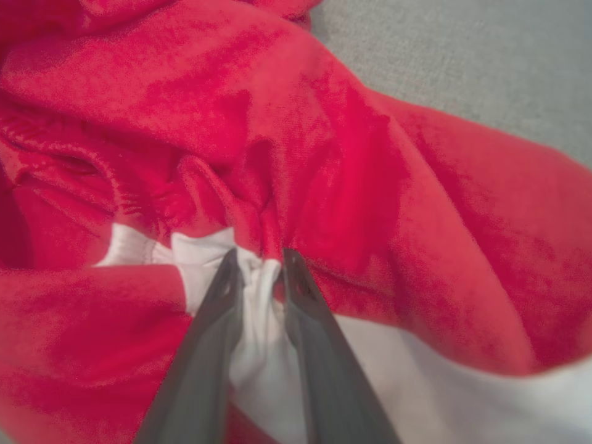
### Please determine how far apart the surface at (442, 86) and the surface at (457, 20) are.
4.7 cm.

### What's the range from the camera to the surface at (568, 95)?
12.7 cm.

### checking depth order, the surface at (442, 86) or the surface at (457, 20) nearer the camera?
The surface at (442, 86).

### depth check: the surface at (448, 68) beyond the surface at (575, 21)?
Nope.

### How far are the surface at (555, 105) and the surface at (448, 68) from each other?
4.3 cm.

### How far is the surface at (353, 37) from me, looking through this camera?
13.6 cm.

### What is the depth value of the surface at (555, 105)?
12.4 cm.

